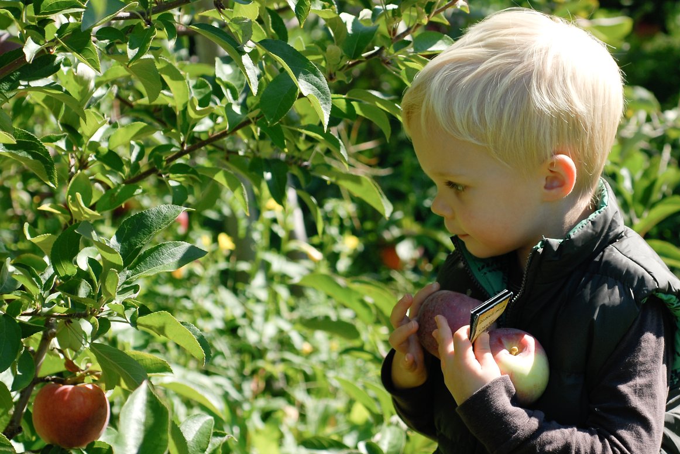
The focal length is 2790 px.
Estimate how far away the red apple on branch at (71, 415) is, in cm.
211.2
